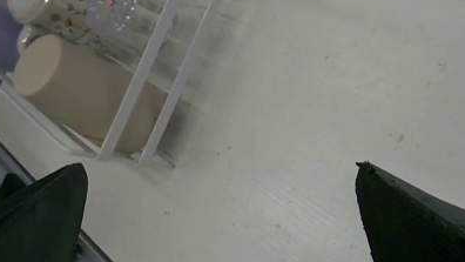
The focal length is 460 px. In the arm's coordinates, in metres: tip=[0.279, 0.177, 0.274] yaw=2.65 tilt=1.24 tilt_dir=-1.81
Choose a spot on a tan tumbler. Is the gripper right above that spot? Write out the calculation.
Tan tumbler: pixel (76, 87)
Spot straight below the gripper: (422, 199)
Gap right in the image ≈ -0.238 m
Gap up in the image ≈ 0.097 m
Image right, in the arm's axes = (cos(yaw), sin(yaw)) = (cos(2.65), sin(2.65)) = (-0.882, 0.472)
Image up, in the arm's axes = (-sin(yaw), cos(yaw)) = (-0.472, -0.882)
Move = gap right × image right + gap up × image up = -0.238 × (-0.882, 0.472) + 0.097 × (-0.472, -0.882) = (0.164, -0.198) m
Goal = tip + move = (0.279, 0.177) + (0.164, -0.198) = (0.443, -0.021) m
Length of the move = √(0.164² + (-0.198)²) = 0.257 m
Lined up (within 0.02 m)? 0.257 ≥ 0.02, so no
